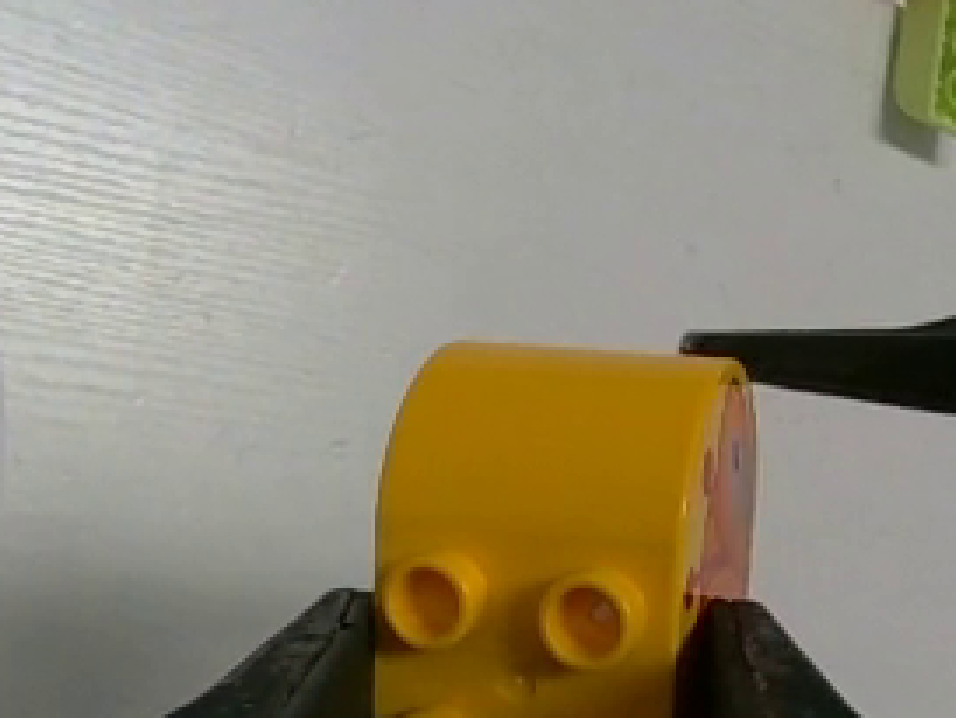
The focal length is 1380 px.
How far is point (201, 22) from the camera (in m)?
0.341
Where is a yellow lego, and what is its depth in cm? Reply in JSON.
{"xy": [562, 488], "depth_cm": 13.4}
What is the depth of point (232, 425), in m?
0.347
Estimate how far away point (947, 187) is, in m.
0.503
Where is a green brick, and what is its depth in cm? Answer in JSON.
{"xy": [950, 36], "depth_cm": 47.3}
